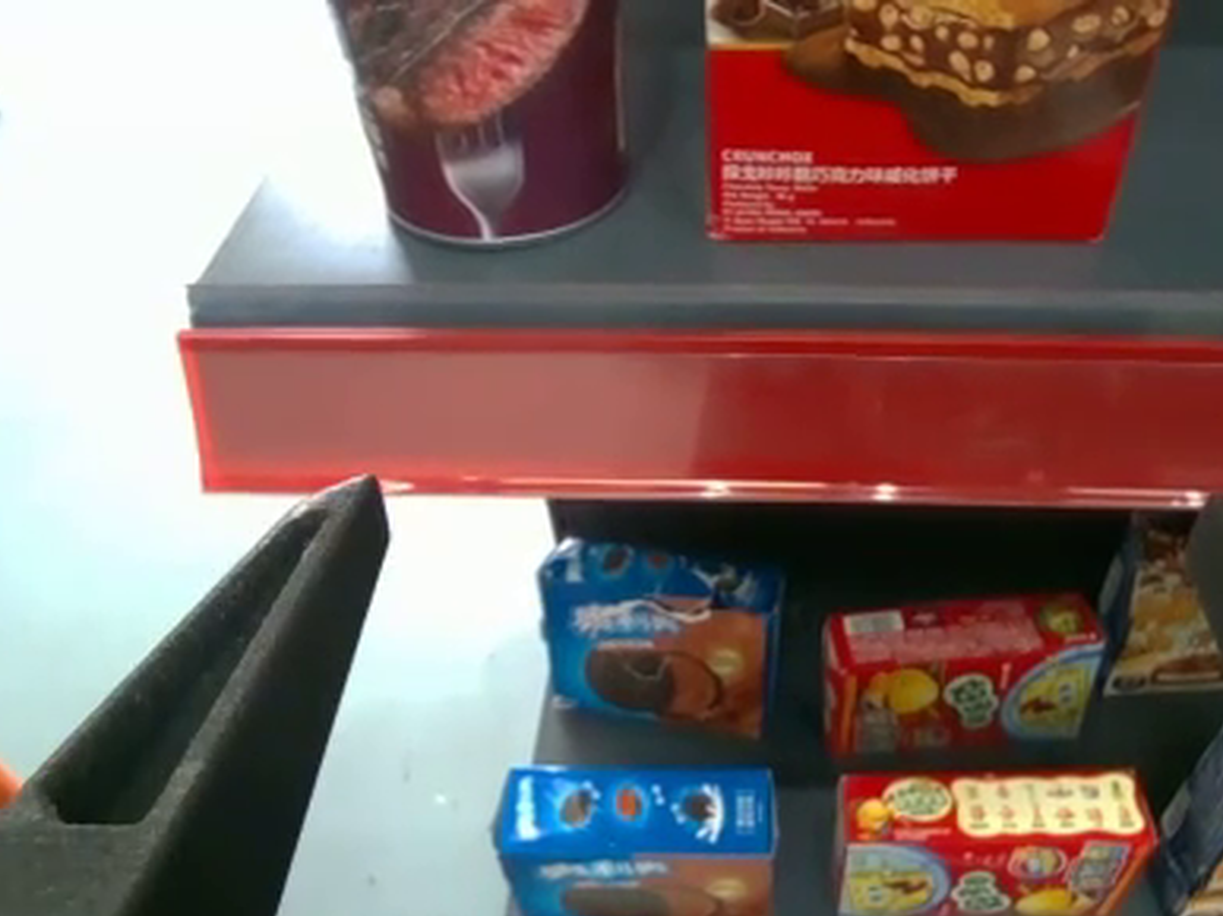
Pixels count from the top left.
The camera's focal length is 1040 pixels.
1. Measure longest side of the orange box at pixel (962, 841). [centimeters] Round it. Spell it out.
fifteen centimetres
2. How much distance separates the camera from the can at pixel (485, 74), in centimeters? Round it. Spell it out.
twenty-three centimetres
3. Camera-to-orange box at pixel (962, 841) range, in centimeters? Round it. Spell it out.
fifty centimetres
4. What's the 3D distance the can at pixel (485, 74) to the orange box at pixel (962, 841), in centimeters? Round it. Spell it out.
forty centimetres
